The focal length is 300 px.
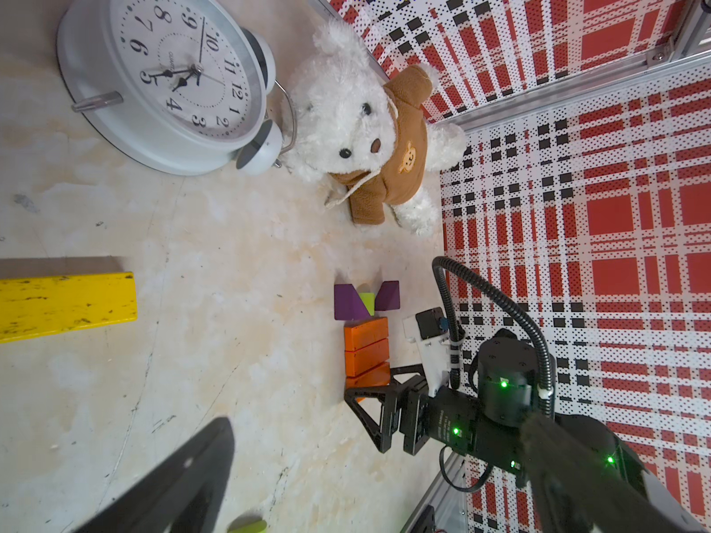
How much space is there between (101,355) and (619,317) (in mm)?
755

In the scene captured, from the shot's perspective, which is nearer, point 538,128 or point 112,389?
point 112,389

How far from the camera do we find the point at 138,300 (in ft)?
0.707

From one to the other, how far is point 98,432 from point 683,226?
0.818 m

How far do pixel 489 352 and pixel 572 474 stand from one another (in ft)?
0.818

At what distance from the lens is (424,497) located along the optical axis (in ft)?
1.780

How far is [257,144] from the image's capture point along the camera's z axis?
9.46 inches

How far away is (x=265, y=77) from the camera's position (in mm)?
249

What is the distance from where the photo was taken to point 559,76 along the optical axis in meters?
0.574

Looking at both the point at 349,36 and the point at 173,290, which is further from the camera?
the point at 349,36

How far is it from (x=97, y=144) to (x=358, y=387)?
0.324 metres

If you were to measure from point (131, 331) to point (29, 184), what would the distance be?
0.094 meters

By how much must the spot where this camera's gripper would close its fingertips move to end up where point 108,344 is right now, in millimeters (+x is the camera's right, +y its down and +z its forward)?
(-163, -4, 107)

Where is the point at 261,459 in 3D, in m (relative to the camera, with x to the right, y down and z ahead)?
(-0.085, 0.166, 0.284)

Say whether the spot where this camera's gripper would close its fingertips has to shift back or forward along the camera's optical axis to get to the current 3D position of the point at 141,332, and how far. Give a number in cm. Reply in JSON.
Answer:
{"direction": "forward", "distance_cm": 12.1}

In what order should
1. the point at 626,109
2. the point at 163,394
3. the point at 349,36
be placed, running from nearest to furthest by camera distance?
the point at 163,394
the point at 349,36
the point at 626,109

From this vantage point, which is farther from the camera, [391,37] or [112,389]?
[391,37]

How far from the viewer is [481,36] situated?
1.621 feet

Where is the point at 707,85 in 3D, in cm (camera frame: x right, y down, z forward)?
(61.9, -29.8, 47.9)

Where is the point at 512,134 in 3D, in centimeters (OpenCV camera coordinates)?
(36.3, -28.5, 66.6)

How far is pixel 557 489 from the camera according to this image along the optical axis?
0.077m

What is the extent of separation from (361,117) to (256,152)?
11.5 centimetres

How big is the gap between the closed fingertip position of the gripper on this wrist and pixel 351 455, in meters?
0.342

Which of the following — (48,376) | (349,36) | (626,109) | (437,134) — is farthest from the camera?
(626,109)

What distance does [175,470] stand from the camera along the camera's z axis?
0.075m

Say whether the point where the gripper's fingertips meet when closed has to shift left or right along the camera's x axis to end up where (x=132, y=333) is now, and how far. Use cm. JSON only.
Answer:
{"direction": "left", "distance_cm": 15.5}

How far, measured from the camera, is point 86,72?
0.182 m
